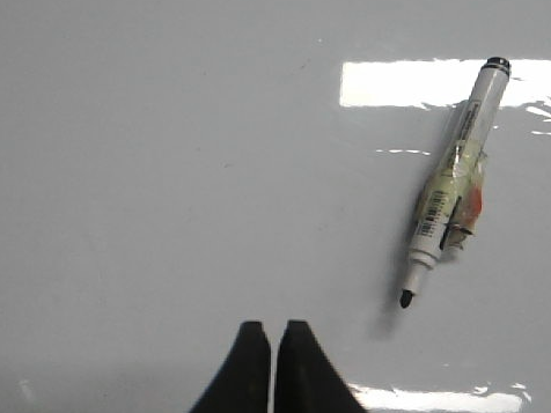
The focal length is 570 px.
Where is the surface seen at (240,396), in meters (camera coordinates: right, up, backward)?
(-0.005, -0.028, -0.084)

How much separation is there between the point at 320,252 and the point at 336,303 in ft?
0.085

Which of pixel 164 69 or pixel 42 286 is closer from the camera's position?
pixel 42 286

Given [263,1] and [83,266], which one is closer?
[83,266]

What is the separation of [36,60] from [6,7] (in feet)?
0.134

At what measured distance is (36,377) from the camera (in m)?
0.262

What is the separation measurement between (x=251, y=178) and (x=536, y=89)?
164 millimetres

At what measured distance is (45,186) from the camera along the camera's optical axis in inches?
11.48

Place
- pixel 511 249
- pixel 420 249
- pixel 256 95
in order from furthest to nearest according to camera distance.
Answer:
pixel 256 95
pixel 511 249
pixel 420 249

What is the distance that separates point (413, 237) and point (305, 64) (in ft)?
0.383

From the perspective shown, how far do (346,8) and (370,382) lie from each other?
20.5 cm

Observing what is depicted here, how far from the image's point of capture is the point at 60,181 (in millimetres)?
293

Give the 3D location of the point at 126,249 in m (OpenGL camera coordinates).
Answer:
(-0.073, -0.021, -0.282)

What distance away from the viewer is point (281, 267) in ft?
0.920

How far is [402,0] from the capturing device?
332 mm

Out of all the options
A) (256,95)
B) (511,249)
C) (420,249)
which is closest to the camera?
(420,249)

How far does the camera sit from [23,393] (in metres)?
0.260

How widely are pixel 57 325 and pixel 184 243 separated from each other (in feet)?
0.228

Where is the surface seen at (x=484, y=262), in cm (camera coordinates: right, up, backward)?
(10.3, -2.7, -28.4)

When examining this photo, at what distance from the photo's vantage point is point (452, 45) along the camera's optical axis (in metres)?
0.322

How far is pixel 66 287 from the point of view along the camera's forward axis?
0.275 m

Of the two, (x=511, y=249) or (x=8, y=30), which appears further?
(x=8, y=30)

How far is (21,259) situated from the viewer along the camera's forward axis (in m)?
0.279
